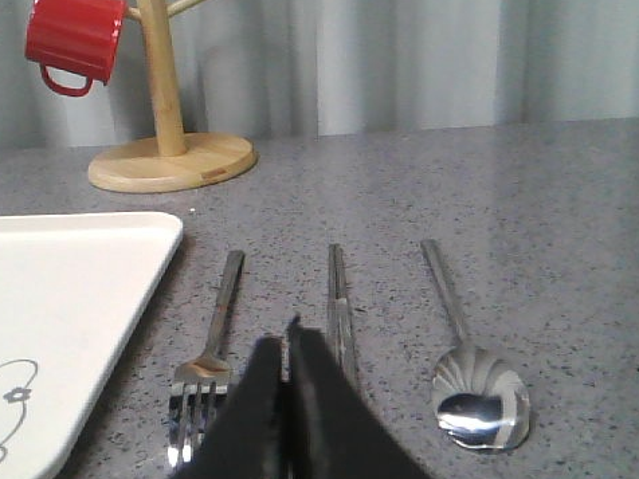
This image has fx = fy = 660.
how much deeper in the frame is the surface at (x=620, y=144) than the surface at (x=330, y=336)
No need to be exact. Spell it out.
Twenty-seven centimetres
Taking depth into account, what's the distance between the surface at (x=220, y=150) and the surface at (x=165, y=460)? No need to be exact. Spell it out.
Thirty-seven centimetres
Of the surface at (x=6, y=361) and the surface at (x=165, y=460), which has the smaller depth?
The surface at (x=165, y=460)
